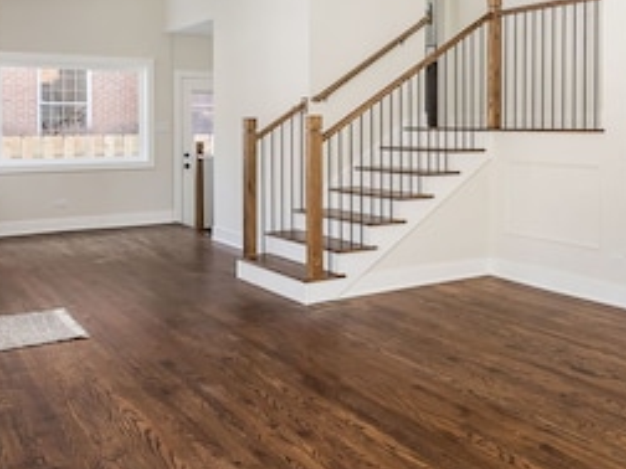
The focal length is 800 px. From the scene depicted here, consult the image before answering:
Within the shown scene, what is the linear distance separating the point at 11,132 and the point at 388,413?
23.2ft

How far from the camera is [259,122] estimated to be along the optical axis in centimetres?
719

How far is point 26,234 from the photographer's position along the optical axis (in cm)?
921

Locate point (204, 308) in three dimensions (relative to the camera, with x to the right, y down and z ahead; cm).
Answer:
(-67, 46, 543)

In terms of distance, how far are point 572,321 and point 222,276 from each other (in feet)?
9.55

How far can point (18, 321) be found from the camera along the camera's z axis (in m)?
5.37

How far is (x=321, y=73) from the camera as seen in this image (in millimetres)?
6365

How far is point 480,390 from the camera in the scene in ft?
11.8

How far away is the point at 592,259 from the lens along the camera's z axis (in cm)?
509

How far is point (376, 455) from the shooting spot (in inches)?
118

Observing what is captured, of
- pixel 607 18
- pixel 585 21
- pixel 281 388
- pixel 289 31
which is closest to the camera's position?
pixel 281 388

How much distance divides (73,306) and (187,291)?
0.75 m

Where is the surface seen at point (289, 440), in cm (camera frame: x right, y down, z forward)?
(-7, 76, 319)

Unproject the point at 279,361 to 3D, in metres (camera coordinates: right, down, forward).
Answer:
(-0.14, 0.62, 4.19)

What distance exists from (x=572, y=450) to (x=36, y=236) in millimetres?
7298

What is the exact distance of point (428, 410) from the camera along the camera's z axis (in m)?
3.39

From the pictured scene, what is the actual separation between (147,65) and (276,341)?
5.93 meters

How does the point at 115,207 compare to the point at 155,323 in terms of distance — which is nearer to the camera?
the point at 155,323

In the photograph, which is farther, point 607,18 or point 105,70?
point 105,70

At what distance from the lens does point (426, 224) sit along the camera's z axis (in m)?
5.77

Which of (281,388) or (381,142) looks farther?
(381,142)

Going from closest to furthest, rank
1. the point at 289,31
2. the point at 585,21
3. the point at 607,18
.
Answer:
the point at 607,18, the point at 585,21, the point at 289,31

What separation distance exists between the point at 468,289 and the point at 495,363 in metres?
1.68
